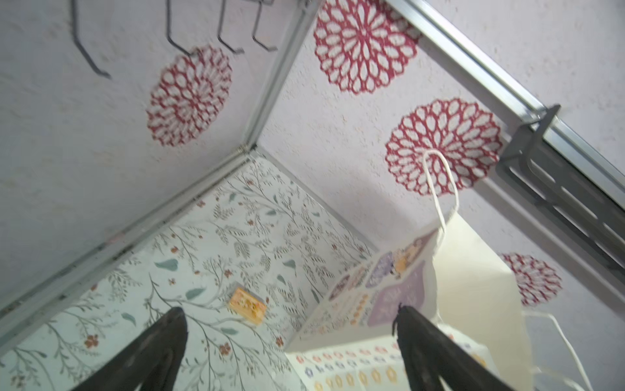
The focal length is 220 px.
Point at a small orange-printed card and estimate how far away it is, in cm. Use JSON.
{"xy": [246, 304], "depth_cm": 36.6}
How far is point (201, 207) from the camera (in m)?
0.44
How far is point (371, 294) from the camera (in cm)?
31.3
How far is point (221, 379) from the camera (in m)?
0.31
